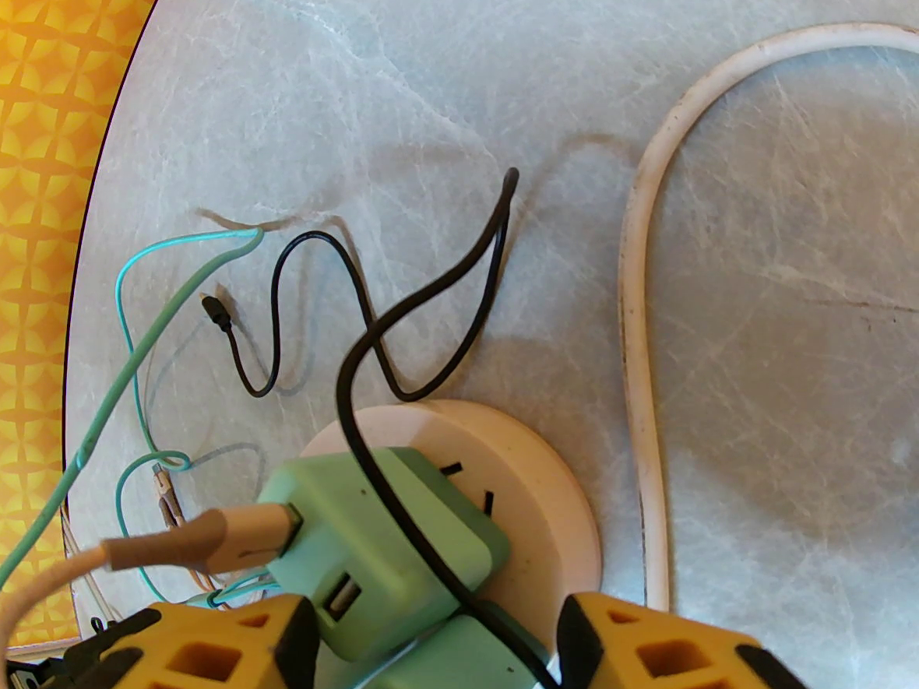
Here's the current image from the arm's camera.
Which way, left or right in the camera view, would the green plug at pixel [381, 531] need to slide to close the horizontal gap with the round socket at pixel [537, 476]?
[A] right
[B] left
A
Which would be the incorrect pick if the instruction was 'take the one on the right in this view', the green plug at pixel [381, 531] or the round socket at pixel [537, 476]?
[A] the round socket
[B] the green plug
B
